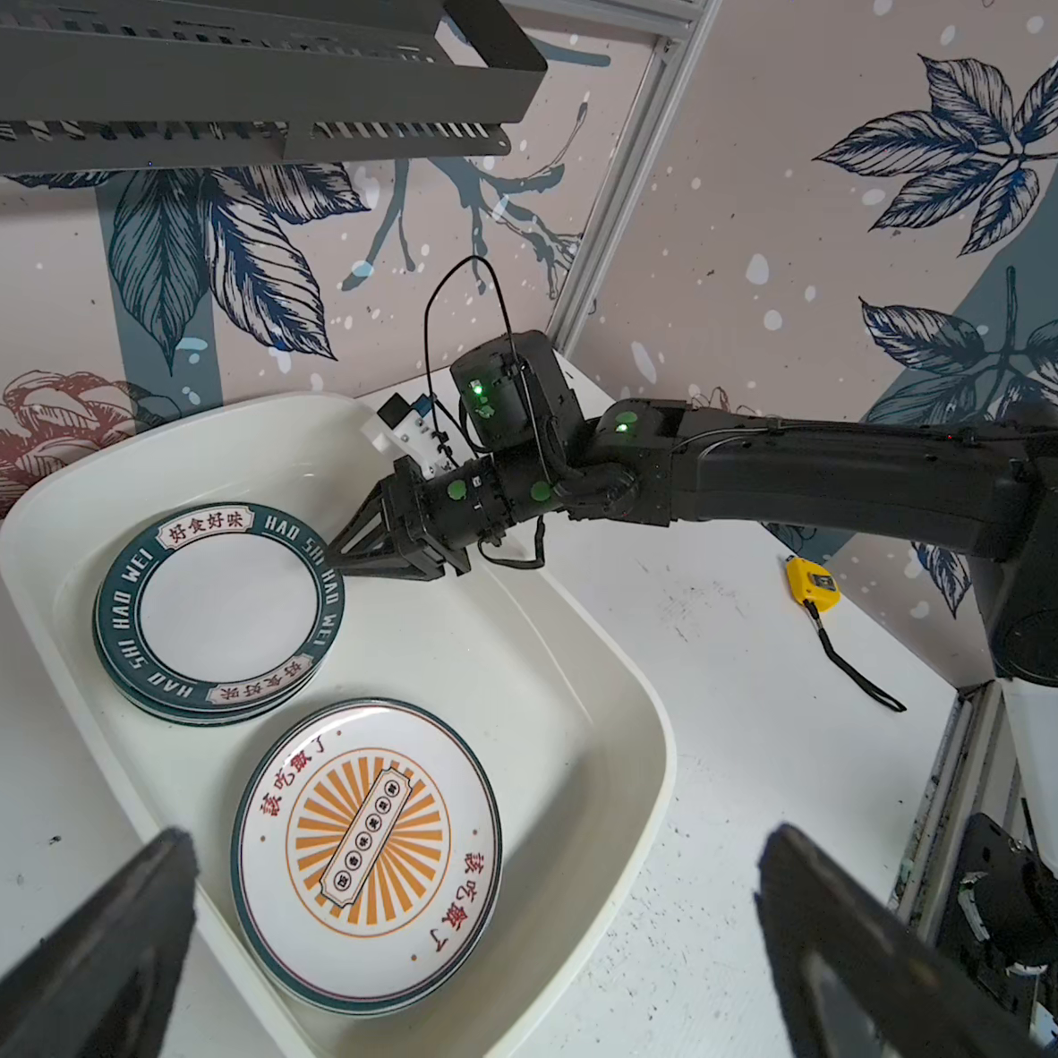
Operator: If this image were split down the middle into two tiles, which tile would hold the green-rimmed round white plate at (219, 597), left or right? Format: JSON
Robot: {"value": "left"}
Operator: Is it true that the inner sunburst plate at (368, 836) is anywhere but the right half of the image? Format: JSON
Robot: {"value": "yes"}
